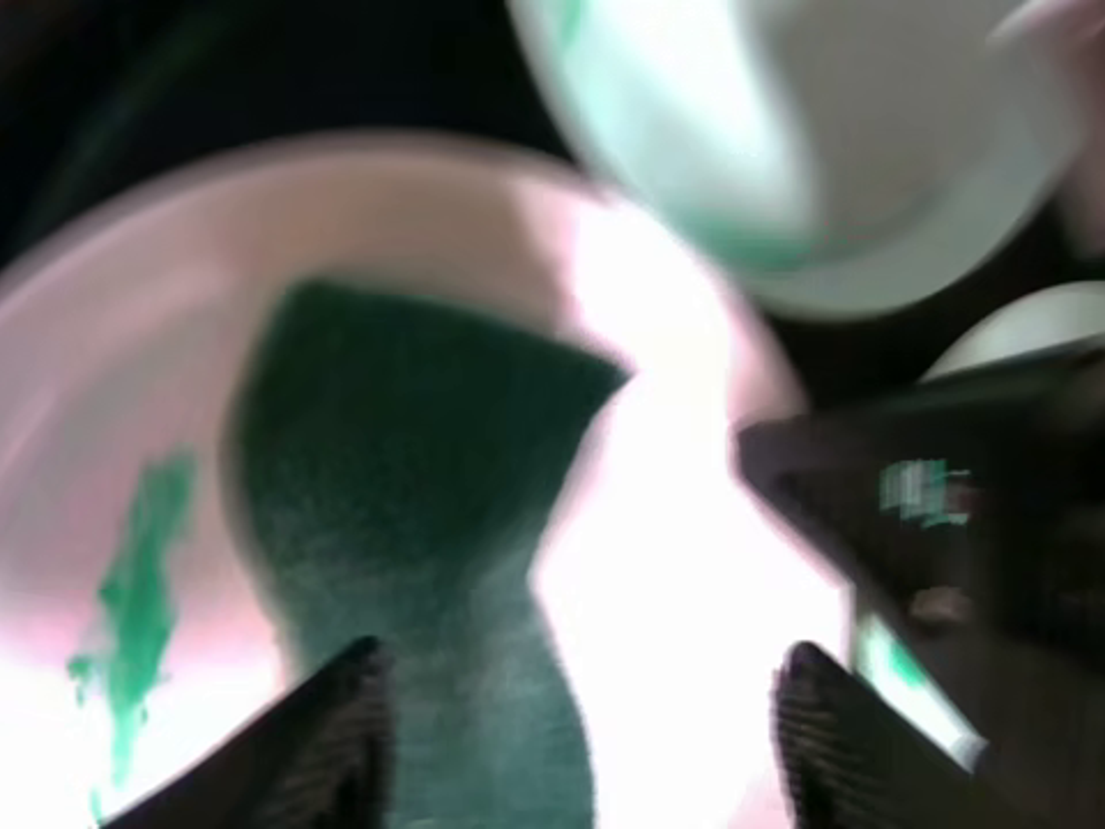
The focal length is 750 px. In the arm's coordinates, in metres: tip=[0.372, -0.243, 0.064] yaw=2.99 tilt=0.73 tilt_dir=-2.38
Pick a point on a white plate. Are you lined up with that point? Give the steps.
White plate: pixel (70, 381)
Going straight down, the gripper lands at: (426, 606)
Gap right in the image ≈ -0.063 m
Gap up in the image ≈ 0.041 m
Image right, in the arm's axes = (cos(yaw), sin(yaw)) = (cos(2.99), sin(2.99)) = (-0.989, 0.151)
Image up, in the arm's axes = (-sin(yaw), cos(yaw)) = (-0.151, -0.989)
Move = gap right × image right + gap up × image up = -0.063 × (-0.989, 0.151) + 0.041 × (-0.151, -0.989) = (0.056, -0.050) m
Goal = tip + move = (0.372, -0.243) + (0.056, -0.050) = (0.428, -0.293) m
Distance to move = √(0.056² + (-0.050)²) = 0.075 m
Lined up (within 0.02 m)? 0.075 ≥ 0.02, so no
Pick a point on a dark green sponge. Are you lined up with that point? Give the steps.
Dark green sponge: pixel (413, 413)
Going straight down, the gripper lands at: (426, 606)
Gap right in the image ≈ -0.004 m
Gap up in the image ≈ 0.039 m
Image right, in the arm's axes = (cos(yaw), sin(yaw)) = (cos(2.99), sin(2.99)) = (-0.989, 0.151)
Image up, in the arm's axes = (-sin(yaw), cos(yaw)) = (-0.151, -0.989)
Move = gap right × image right + gap up × image up = -0.004 × (-0.989, 0.151) + 0.039 × (-0.151, -0.989) = (-0.002, -0.039) m
Goal = tip + move = (0.372, -0.243) + (-0.002, -0.039) = (0.370, -0.282) m
Distance to move = √((-0.002)² + (-0.039)²) = 0.039 m
Lined up (within 0.02 m)? 0.039 ≥ 0.02, so no
